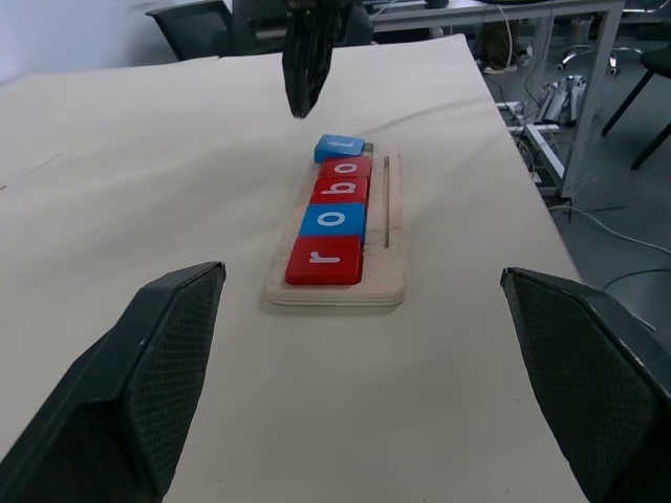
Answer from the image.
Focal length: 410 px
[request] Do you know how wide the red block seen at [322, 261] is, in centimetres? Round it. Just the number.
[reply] 3
